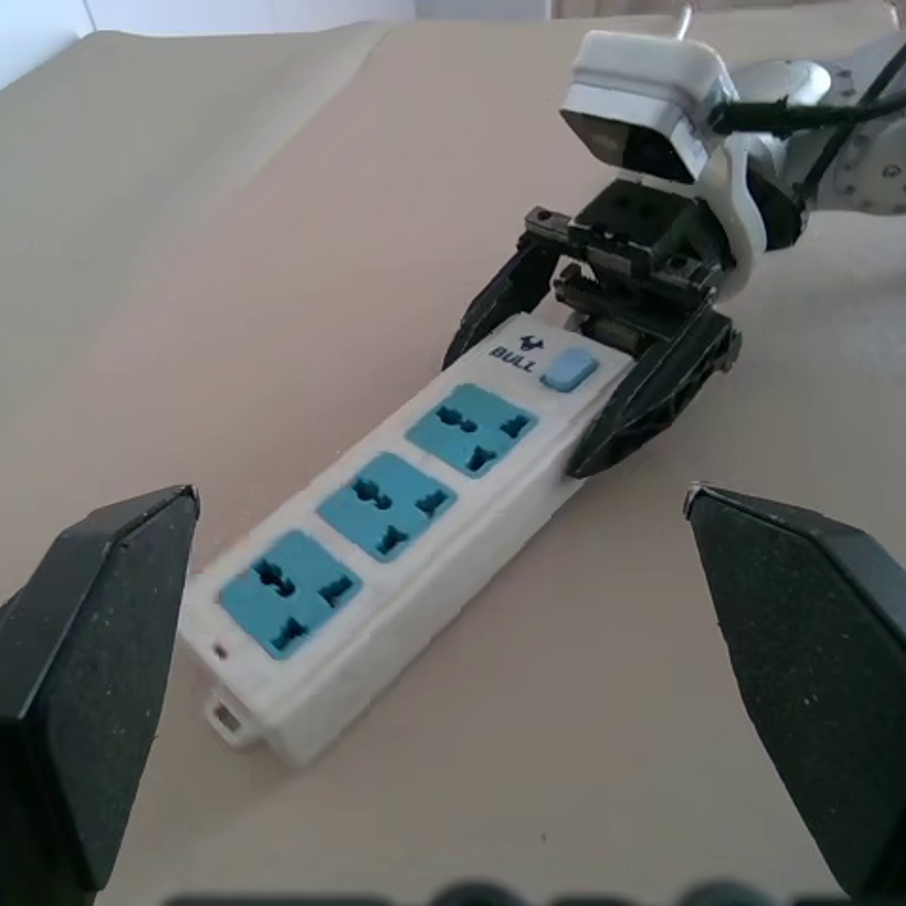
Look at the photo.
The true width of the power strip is 6.4 centimeters.
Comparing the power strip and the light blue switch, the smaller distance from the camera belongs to the power strip.
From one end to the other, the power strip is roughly 18.5 centimeters.
